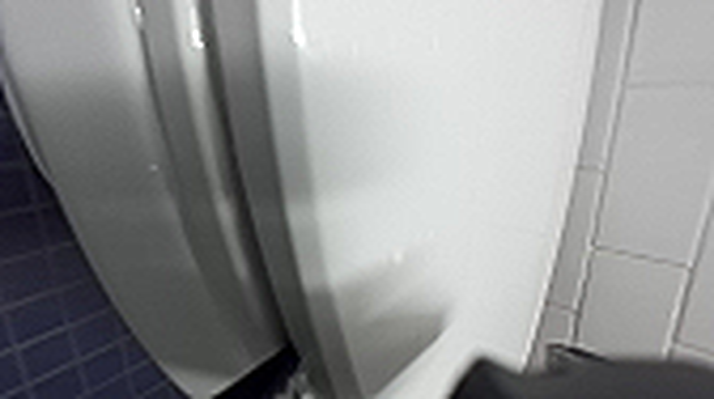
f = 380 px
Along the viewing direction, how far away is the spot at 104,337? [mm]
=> 511
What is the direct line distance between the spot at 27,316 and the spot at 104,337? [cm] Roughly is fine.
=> 10
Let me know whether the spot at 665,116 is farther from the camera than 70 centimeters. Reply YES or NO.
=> NO
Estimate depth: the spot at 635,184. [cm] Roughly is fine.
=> 36
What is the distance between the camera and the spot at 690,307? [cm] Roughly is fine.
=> 35
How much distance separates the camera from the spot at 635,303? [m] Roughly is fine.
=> 0.38
